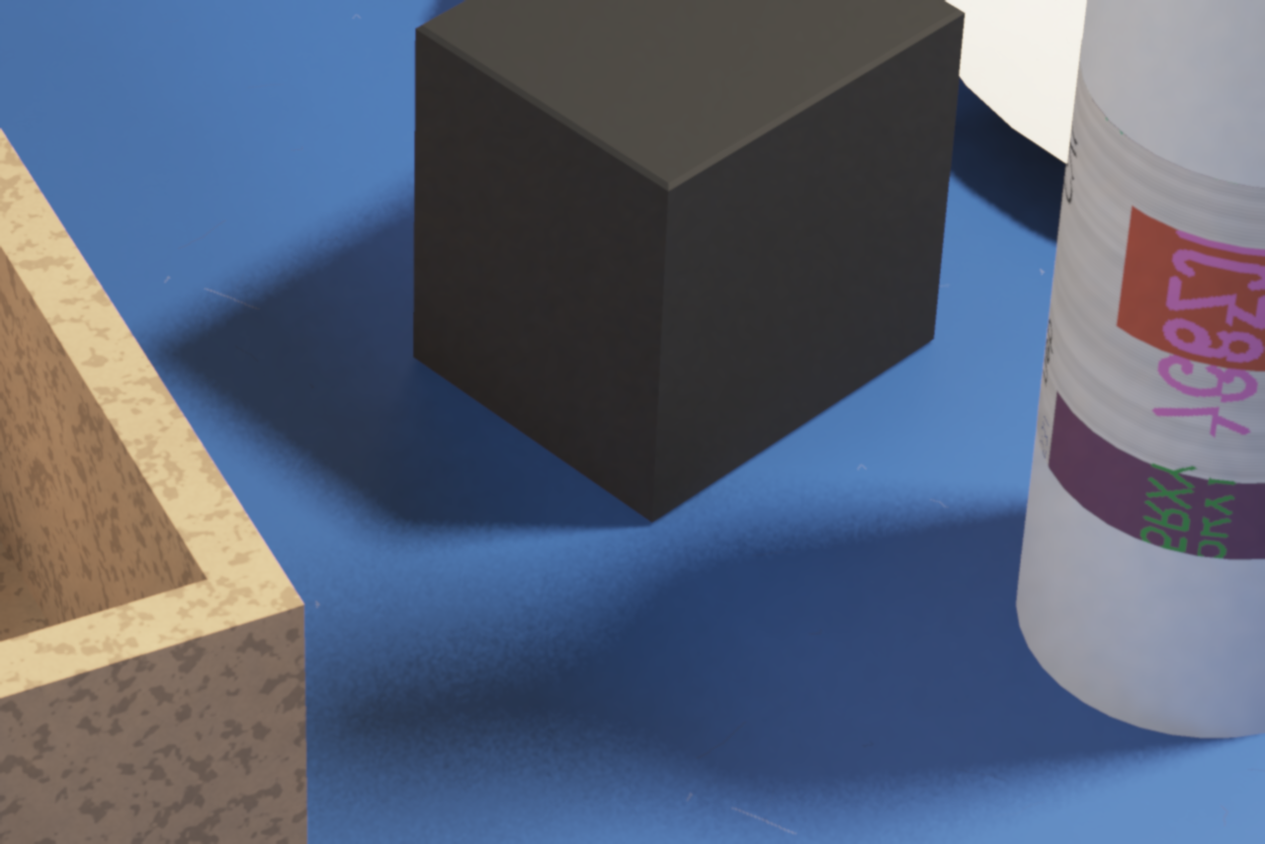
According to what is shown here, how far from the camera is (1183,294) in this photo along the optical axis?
74.9 centimetres

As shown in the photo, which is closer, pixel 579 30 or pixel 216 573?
pixel 216 573

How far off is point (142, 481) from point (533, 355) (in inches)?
4.86

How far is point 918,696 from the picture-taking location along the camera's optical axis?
2.664ft

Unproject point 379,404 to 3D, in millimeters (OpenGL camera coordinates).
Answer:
(-45, 3, -863)

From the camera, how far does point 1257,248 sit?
2.425ft

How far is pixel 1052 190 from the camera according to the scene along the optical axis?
3.005 ft

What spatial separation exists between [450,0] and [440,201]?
0.395ft

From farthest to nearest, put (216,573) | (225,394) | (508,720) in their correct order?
1. (225,394)
2. (508,720)
3. (216,573)

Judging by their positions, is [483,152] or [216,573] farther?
[483,152]

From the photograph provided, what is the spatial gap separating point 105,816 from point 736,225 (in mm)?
160

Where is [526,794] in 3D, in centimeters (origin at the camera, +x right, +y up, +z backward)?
(-1.7, -6.0, -79.2)

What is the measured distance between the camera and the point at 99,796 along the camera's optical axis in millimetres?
720

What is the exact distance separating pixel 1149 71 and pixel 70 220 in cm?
24.8

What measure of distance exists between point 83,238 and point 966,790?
20.6cm

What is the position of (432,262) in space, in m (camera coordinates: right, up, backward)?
(-0.035, 0.028, -0.853)

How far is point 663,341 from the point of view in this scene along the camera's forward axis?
0.815 meters

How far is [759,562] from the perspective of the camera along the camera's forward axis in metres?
0.835

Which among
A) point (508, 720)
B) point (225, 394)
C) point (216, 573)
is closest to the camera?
point (216, 573)

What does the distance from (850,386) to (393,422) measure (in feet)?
0.266

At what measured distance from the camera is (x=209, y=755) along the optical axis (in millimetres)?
725

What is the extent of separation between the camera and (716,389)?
2.738 ft
